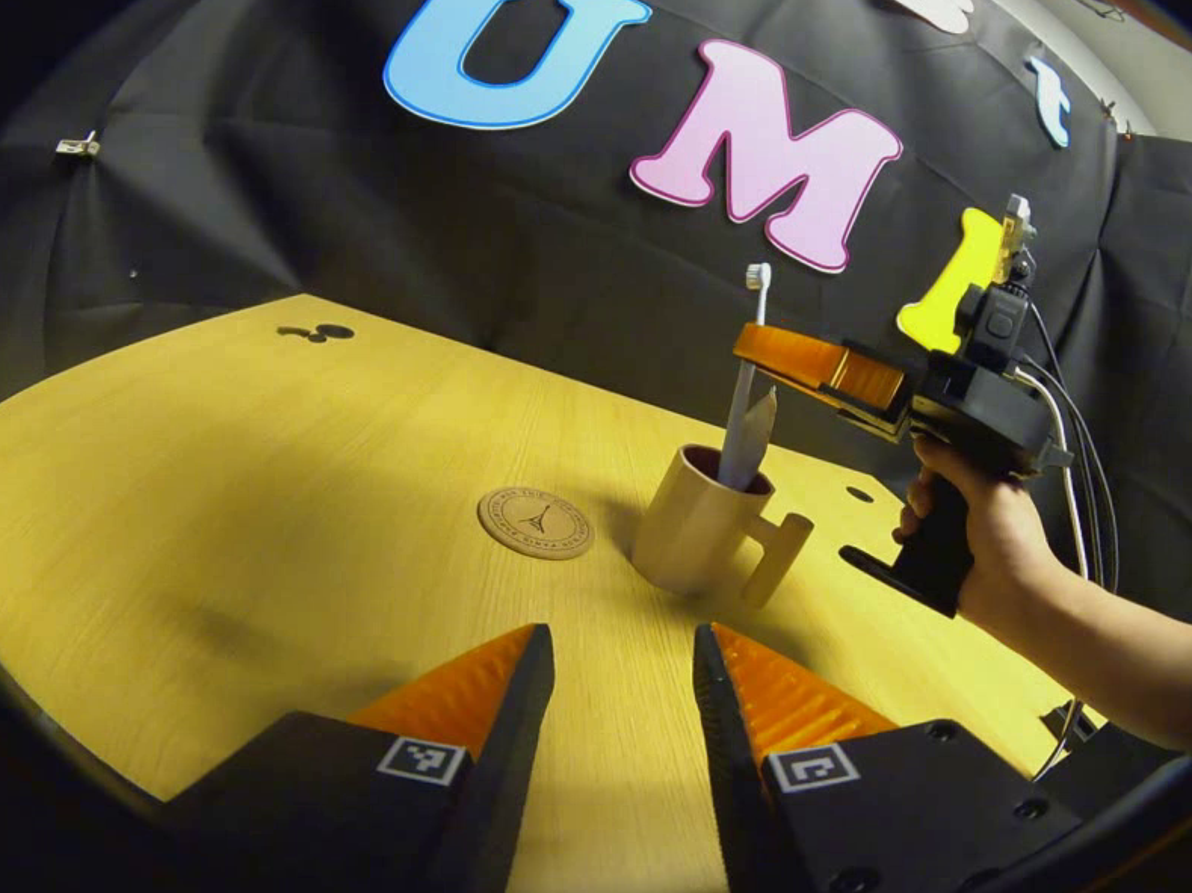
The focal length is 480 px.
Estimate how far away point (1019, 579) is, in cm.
16.7
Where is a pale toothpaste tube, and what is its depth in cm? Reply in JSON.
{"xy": [751, 448], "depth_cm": 32.6}
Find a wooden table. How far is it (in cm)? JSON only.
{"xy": [274, 528], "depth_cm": 22.2}
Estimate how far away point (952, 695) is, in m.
0.277
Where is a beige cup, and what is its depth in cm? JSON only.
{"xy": [704, 528], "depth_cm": 32.3}
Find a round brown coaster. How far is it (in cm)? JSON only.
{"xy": [535, 522], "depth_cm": 35.0}
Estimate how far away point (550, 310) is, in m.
0.678
